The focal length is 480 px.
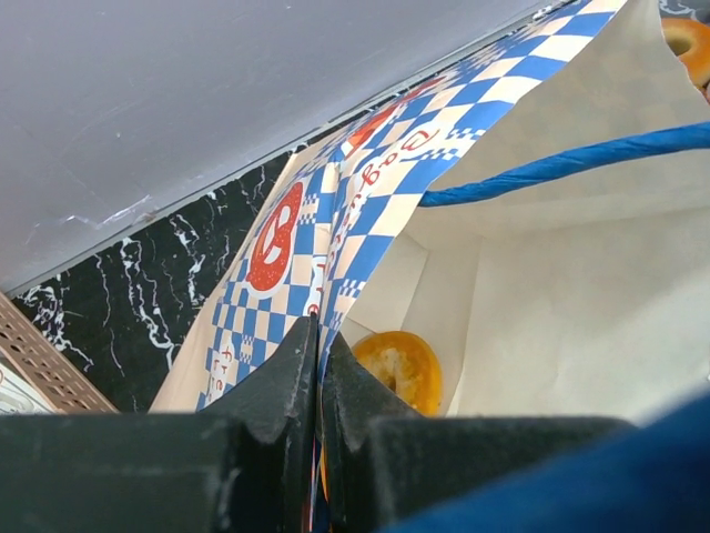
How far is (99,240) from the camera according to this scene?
1.659ft

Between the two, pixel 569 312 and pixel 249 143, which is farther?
pixel 249 143

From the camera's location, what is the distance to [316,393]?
97 mm

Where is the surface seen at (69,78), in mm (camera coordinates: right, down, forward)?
(-236, -155, 379)

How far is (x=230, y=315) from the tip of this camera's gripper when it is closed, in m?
0.045

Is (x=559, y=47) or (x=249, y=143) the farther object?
(x=249, y=143)

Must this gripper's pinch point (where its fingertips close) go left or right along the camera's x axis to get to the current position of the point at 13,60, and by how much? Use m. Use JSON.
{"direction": "left", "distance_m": 0.250}

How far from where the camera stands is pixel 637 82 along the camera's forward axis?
0.153m

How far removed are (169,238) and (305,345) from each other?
42.3 centimetres

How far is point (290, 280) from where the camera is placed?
14.7 cm

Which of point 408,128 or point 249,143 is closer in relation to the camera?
point 408,128

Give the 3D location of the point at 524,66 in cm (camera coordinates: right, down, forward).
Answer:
(4.3, -5.2, 12.7)

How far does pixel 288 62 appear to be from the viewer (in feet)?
1.514

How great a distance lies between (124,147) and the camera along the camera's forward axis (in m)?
0.451

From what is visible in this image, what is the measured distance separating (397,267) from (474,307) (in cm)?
7.7

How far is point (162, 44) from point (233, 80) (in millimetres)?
74

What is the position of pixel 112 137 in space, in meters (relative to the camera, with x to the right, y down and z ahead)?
(-0.229, -0.122, 0.438)

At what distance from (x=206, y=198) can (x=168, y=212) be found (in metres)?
0.046

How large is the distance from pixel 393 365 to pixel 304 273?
22.6cm

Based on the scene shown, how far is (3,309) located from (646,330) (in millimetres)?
541

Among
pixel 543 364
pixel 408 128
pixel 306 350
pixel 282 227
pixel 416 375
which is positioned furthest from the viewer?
pixel 416 375

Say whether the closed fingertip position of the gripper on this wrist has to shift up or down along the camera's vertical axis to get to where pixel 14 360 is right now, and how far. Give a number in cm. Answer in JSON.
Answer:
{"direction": "down", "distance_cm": 5.5}

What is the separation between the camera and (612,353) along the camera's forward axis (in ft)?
0.835

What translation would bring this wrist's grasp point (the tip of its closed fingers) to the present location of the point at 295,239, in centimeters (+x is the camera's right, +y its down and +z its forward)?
(-0.7, -2.9, 0.2)

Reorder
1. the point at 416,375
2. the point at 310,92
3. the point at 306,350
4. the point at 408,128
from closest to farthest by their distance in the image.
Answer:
the point at 306,350
the point at 408,128
the point at 416,375
the point at 310,92

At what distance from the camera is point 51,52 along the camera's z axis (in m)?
0.358

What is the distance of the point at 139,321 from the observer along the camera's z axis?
18.05 inches
